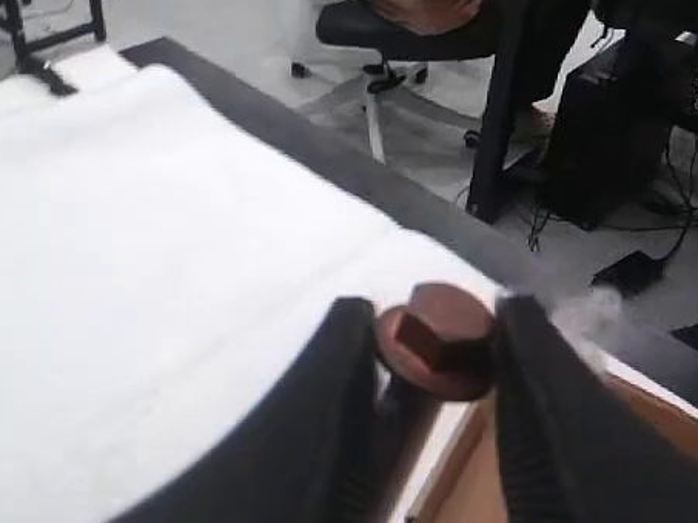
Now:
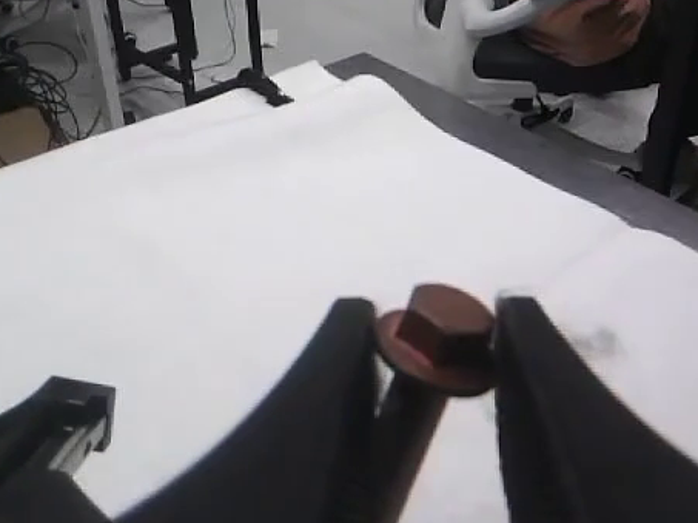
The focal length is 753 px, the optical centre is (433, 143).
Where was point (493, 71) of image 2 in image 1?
[337, 38]
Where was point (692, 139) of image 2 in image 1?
[535, 104]
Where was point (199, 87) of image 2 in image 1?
[30, 37]
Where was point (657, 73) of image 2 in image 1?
[495, 45]
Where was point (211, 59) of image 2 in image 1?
[47, 6]
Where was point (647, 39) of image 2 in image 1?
[486, 11]
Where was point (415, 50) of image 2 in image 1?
[272, 3]
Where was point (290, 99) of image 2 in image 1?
[75, 90]
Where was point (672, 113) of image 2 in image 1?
[506, 85]
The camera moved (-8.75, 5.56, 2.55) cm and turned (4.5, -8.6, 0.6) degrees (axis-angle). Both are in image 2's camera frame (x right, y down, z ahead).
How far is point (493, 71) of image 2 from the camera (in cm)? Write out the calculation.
In image 1: (337, 38)
Lens distortion: small
Without the rotation = (337, 38) rotated by (-4.5, 8.6, -0.6) degrees = (450, 99)
Parallax in x = 450 - 493 = -43 px
Pixels from centre = 450 - 433 = 17 px
Depth = (focal length · move right - pixels from centre · move ahead) / parallax = (753 · (-8.75) - 17 · 2.55) / (-43) = (-6588.75 - 43.35) / (-43) = -6632.1 / (-43) = 154.2 cm
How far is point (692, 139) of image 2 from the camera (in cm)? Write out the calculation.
In image 1: (535, 104)
Lens distortion: small
Without the rotation = (535, 104) rotated by (-4.5, 8.6, -0.6) degrees = (653, 161)
Parallax in x = 653 - 692 = -39 px
Pixels from centre = 653 - 433 = 220 px
Depth = (focal length · move right - pixels from centre · move ahead) / parallax = (753 · (-8.75) - 220 · 2.55) / (-39) = (-6588.75 - 561) / (-39) = -7149.75 / (-39) = 183.3 cm
